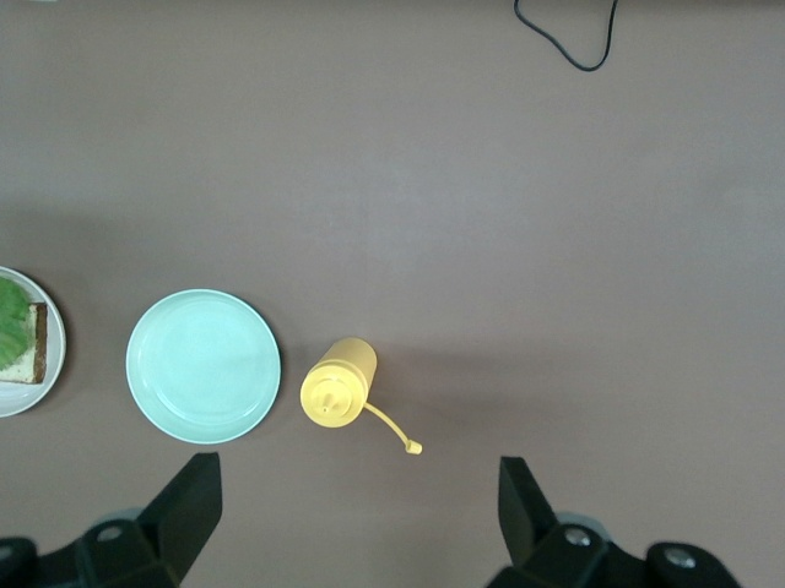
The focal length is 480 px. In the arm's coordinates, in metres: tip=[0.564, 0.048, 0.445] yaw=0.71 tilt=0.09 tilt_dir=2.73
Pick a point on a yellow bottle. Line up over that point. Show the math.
Yellow bottle: pixel (336, 386)
Going straight down, the gripper lands at: (397, 329)
Error right in the image ≈ -0.052 m
Error up in the image ≈ -0.034 m
Image right, in the arm's axes = (cos(yaw), sin(yaw)) = (cos(0.71), sin(0.71)) = (0.758, 0.652)
Image up, in the arm's axes = (-sin(yaw), cos(yaw)) = (-0.652, 0.758)
Move = error right * image right + error up * image up = -0.052 * (0.758, 0.652) + (-0.034) * (-0.652, 0.758) = (-0.017, -0.060) m
Target = tip + move = (0.564, 0.048) + (-0.017, -0.060) = (0.547, -0.012) m
Length of the move = sqrt((-0.017)^2 + (-0.060)^2) = 0.062 m
Lined up before moving (within 0.02 m)? 0.062 >= 0.02, so no
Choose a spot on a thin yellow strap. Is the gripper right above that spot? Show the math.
Thin yellow strap: pixel (412, 447)
Going straight down, the gripper lands at: (397, 329)
Error right in the image ≈ 0.018 m
Error up in the image ≈ -0.091 m
Image right, in the arm's axes = (cos(yaw), sin(yaw)) = (cos(0.71), sin(0.71)) = (0.758, 0.652)
Image up, in the arm's axes = (-sin(yaw), cos(yaw)) = (-0.652, 0.758)
Move = error right * image right + error up * image up = 0.018 * (0.758, 0.652) + (-0.091) * (-0.652, 0.758) = (0.073, -0.057) m
Target = tip + move = (0.564, 0.048) + (0.073, -0.057) = (0.637, -0.009) m
Length of the move = sqrt(0.073^2 + (-0.057)^2) = 0.093 m
Lined up (within 0.02 m)? 0.093 >= 0.02, so no
